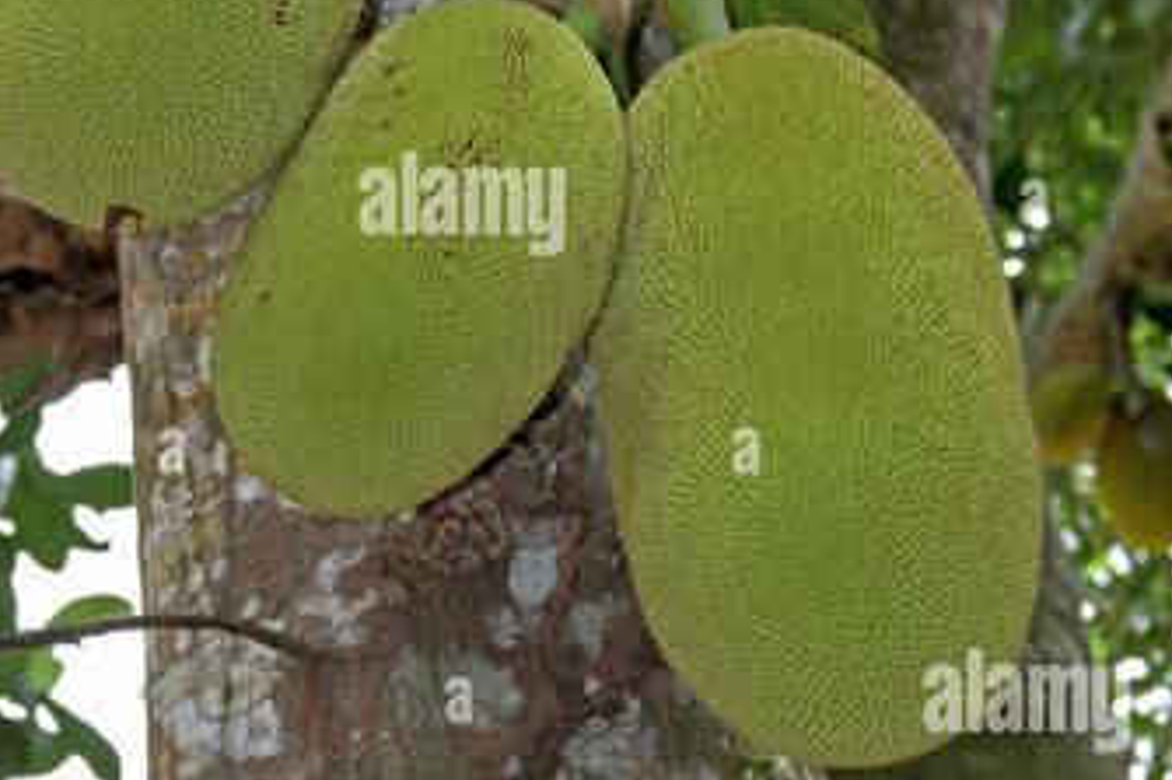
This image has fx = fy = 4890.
dist pixel (x=481, y=362) to the green jackfruit at (x=816, y=400) (meters):
0.13
dist pixel (x=180, y=159) to pixel (x=355, y=187) (meters):
0.07
the green jackfruit at (x=816, y=400) z-depth (meters):
1.95
estimated depth of pixel (x=355, y=187) (meters):
1.99
camera range to pixel (x=337, y=561) (meters):
2.10
pixel (x=481, y=362) distance from lens (meters):
1.95
